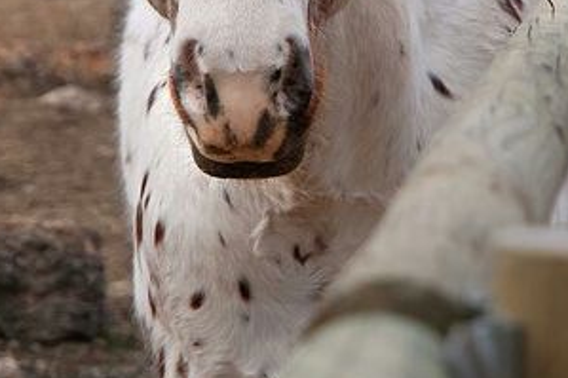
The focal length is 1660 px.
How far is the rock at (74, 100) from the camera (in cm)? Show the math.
Endpoints: (38, 98), (102, 102)
Actual size ~ 28.5 cm
Apparent size = sqrt((102 - 38)**2 + (102 - 98)**2) = 64 px
Depth = focal length * actual size / apparent size = 1660 * 28.5 / 64 = 739.2 cm
